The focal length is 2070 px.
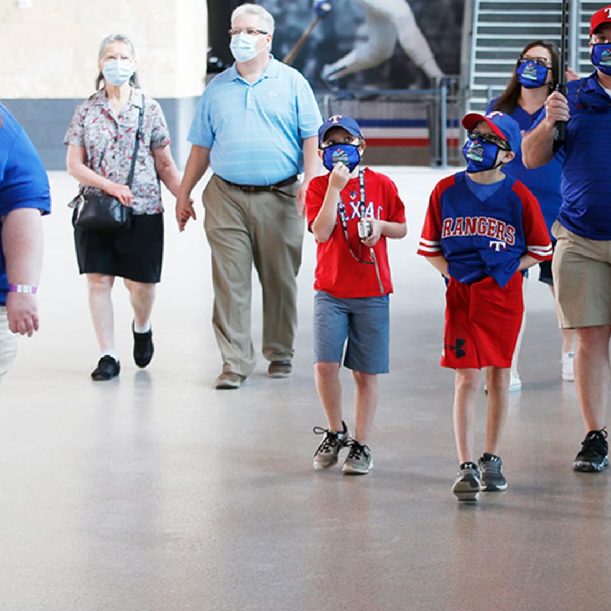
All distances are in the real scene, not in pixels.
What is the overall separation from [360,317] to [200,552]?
162 centimetres

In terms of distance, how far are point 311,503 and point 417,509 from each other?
15.2 inches

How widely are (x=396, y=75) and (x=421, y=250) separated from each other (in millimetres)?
27959

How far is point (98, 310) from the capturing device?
10.5 meters

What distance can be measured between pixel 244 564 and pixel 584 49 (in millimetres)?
25574

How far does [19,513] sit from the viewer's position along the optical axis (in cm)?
701

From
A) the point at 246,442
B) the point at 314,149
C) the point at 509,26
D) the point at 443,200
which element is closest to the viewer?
the point at 443,200

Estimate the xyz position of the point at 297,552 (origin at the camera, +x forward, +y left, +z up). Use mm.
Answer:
(6388, 25, -762)

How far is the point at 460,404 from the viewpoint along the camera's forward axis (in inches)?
284

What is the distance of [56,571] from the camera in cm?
615

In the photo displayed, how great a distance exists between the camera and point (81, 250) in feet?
34.4

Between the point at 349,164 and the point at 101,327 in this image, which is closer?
the point at 349,164

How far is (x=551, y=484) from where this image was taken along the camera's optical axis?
7512 millimetres

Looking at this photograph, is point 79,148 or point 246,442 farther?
point 79,148

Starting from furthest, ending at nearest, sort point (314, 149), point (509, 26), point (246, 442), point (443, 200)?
point (509, 26)
point (314, 149)
point (246, 442)
point (443, 200)

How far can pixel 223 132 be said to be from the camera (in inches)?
400

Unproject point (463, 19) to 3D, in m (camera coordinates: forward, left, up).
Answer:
(34.84, -2.66, 4.81)

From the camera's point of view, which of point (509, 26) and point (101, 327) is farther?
point (509, 26)

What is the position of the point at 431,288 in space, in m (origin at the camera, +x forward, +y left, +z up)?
(14.92, -0.91, 0.12)

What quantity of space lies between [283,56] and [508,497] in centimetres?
2851

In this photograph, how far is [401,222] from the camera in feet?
25.3

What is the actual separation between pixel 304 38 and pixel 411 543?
29.1 m

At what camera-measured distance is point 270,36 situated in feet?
33.4
